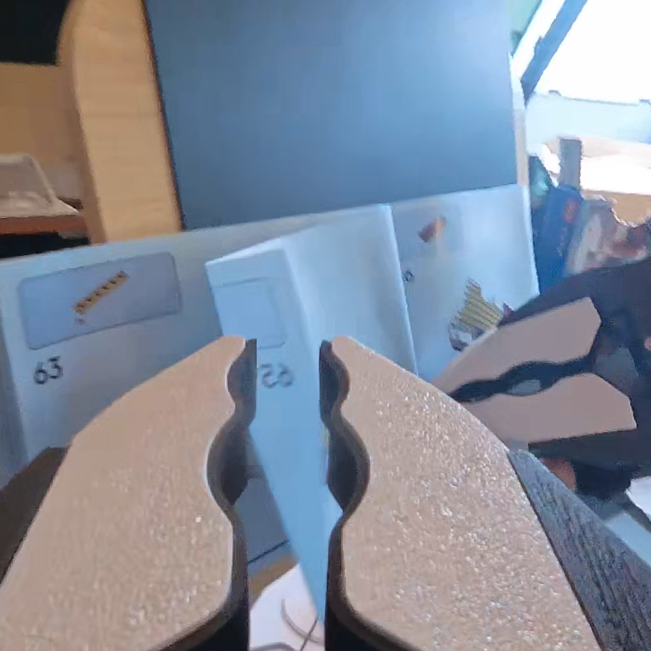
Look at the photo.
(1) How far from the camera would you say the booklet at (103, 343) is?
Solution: 19.6 cm
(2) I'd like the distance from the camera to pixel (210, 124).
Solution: 23.6 cm
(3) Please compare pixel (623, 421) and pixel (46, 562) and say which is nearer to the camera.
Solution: pixel (46, 562)
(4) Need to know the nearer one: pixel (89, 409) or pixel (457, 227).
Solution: pixel (89, 409)
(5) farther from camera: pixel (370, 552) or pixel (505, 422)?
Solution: pixel (505, 422)
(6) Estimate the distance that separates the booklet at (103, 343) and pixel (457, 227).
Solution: 21.4 cm
